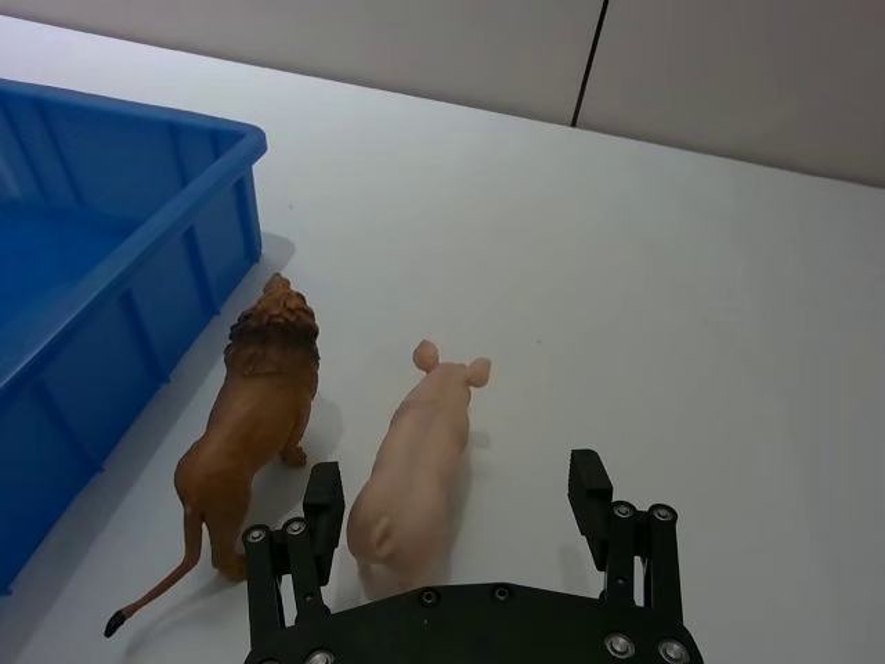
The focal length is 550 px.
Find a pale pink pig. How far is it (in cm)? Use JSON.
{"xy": [397, 524], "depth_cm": 16.6}
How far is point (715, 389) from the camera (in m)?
0.272
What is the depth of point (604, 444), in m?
0.244
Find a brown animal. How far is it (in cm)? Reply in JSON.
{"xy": [259, 414], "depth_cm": 17.9}
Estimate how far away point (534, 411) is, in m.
0.254
